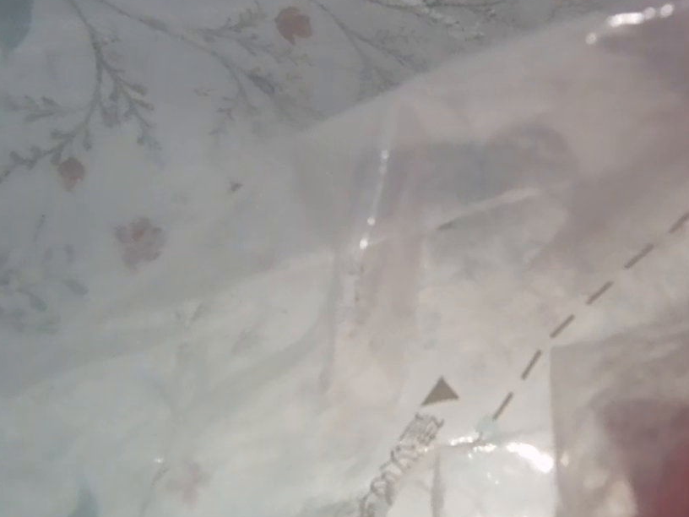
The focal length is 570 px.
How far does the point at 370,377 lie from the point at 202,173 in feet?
0.320

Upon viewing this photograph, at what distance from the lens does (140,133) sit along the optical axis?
0.724 ft

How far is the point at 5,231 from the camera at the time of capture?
0.205 m

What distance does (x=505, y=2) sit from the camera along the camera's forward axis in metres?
0.278

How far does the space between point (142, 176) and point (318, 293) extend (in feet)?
0.246

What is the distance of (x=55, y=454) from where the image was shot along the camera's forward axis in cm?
19.8

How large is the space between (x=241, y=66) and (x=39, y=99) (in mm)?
69

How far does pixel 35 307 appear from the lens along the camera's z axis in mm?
203

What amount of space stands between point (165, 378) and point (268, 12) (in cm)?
14.2

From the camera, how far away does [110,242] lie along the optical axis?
0.696 ft

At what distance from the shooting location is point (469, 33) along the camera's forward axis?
26.9 cm

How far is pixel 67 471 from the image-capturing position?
0.198 meters

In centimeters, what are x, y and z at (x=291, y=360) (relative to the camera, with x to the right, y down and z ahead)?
(-1.8, 3.5, 22.1)

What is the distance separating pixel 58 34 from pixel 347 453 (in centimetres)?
17.6

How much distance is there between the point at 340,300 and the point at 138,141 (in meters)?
0.092

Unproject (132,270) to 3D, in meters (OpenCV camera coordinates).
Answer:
(-0.071, 0.003, 0.212)

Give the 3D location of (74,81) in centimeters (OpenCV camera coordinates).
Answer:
(-9.3, -5.9, 21.7)

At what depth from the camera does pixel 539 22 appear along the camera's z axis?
0.926 feet
